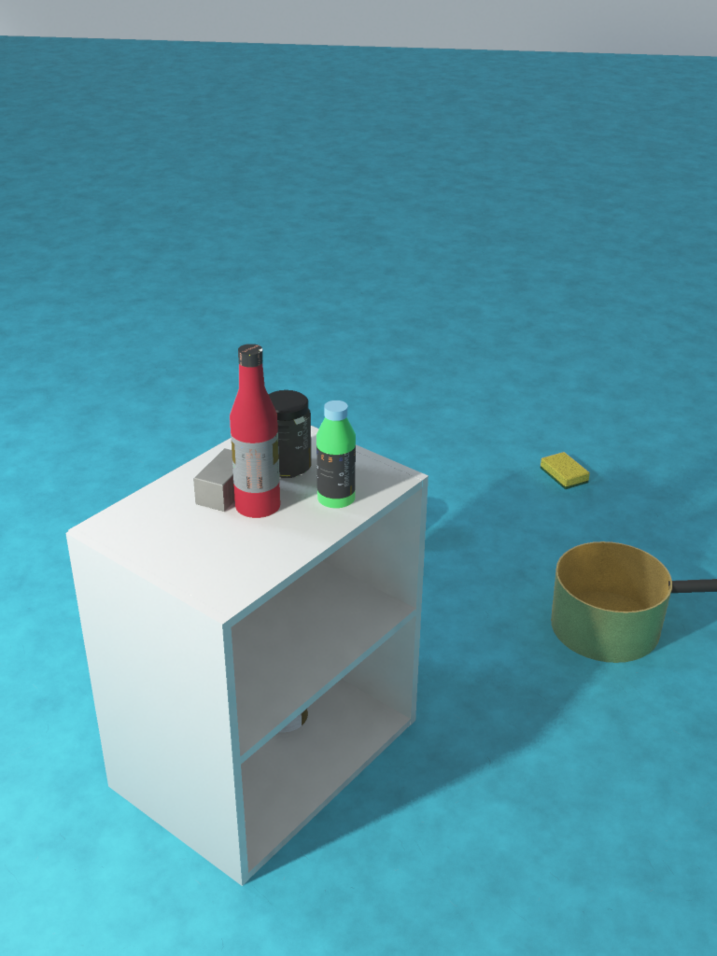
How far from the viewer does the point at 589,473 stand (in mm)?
2376

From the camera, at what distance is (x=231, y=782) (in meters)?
1.422

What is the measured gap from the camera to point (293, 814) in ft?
5.312

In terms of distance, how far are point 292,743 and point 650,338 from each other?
172.9 cm

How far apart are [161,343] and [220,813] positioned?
170.1 centimetres

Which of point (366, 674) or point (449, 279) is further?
point (449, 279)

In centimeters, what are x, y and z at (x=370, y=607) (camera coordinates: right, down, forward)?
(1.7, 19.4, 165.7)

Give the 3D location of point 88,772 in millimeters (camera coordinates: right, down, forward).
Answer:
(-415, 453, 1700)

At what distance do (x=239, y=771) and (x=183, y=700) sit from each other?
0.117m

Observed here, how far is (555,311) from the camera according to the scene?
312.7 centimetres

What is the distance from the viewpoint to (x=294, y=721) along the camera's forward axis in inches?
68.53

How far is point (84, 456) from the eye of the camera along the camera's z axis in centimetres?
246.0

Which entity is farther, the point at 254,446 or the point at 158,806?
the point at 158,806

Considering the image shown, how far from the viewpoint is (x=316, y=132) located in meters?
4.585

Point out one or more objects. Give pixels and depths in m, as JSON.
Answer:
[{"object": "block", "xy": [216, 483], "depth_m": 1.441}, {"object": "jar", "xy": [292, 432], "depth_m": 1.486}]

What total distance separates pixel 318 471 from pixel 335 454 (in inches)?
1.76

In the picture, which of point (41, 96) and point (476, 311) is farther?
point (41, 96)

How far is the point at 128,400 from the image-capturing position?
267.7cm
